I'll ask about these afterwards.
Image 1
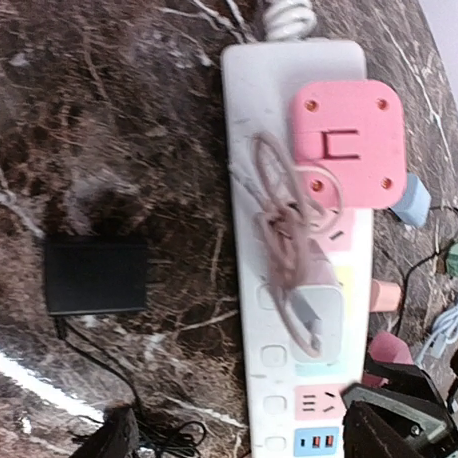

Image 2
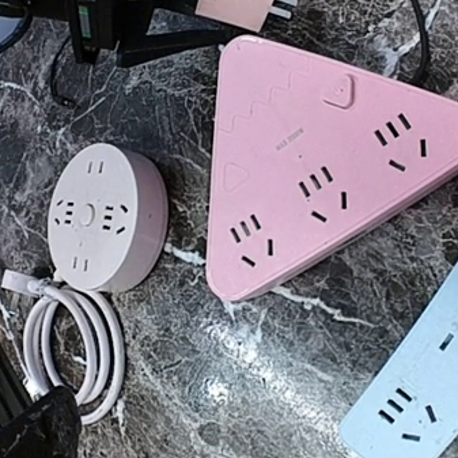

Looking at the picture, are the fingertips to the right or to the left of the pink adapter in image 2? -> Left.
